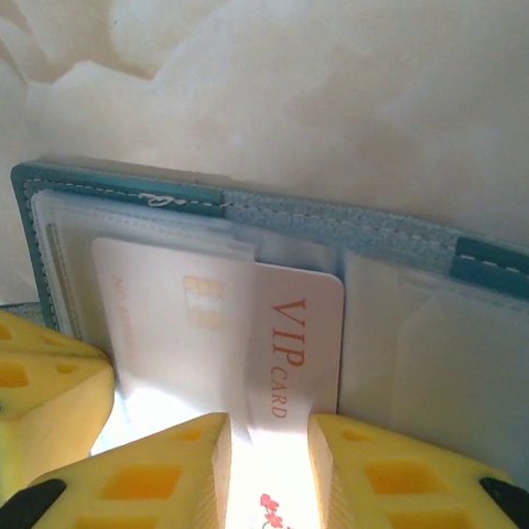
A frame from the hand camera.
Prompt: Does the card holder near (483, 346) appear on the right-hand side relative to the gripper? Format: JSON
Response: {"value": true}

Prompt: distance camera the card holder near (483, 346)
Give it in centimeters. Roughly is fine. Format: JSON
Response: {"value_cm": 7}

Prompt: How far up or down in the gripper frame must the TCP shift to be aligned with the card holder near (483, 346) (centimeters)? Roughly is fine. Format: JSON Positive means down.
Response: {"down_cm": -3}

